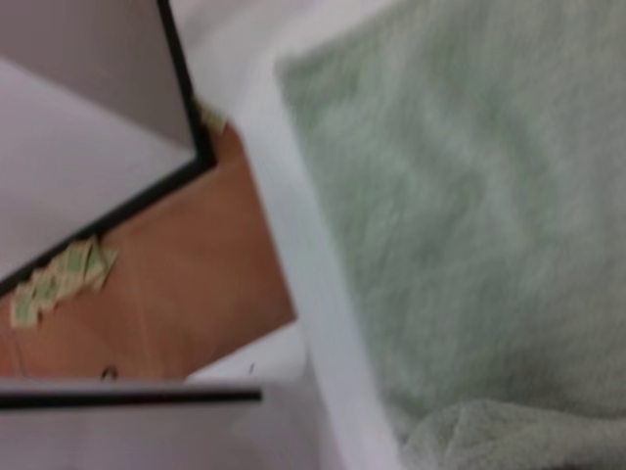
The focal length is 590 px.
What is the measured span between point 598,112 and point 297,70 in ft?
0.519

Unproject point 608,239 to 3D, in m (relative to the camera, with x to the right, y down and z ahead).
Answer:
(0.125, 0.001, 0.258)

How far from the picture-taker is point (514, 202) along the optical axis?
10.90 inches

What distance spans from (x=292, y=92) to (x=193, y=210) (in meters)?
1.001

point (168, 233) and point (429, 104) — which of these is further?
point (168, 233)

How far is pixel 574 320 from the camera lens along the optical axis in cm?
26.0

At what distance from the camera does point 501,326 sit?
274 millimetres

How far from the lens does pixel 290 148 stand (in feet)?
1.157

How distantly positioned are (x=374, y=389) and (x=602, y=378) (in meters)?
0.104

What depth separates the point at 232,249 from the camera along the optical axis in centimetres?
122.7

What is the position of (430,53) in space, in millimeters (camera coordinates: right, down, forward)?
(57, -94, 307)

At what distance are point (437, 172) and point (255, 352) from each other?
0.592m

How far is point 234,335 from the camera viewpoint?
1176 mm

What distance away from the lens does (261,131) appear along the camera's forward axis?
14.54 inches

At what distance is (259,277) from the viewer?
1.180 metres

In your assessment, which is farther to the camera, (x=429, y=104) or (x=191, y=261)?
(x=191, y=261)

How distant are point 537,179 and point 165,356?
110.2 centimetres

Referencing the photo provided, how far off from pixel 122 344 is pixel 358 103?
45.12 inches

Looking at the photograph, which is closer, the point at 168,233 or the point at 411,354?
the point at 411,354

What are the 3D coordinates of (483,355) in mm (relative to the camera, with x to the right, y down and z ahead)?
(76, 55, 275)

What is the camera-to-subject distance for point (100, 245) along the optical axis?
4.700ft
